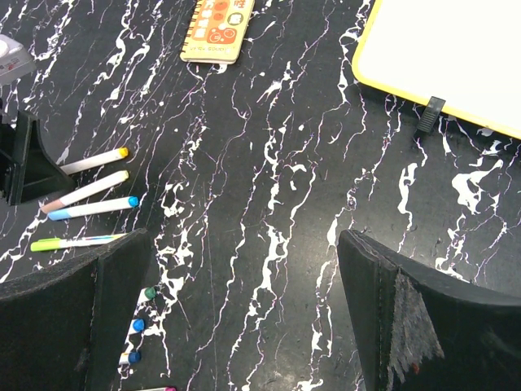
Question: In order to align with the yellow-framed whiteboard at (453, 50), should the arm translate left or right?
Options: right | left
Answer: right

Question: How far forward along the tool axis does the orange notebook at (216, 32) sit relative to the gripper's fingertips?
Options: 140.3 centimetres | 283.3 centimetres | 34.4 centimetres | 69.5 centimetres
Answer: 34.4 centimetres

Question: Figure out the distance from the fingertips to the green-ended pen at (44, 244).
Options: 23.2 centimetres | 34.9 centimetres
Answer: 34.9 centimetres

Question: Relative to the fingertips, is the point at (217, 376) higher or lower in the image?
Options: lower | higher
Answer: lower

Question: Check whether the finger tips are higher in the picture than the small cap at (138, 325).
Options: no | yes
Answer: yes

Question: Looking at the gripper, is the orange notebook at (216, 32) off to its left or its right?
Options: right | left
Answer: left

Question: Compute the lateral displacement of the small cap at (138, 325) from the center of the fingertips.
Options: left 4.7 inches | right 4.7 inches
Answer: left 4.7 inches

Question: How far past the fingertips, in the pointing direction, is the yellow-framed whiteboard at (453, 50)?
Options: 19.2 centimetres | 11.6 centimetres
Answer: 19.2 centimetres

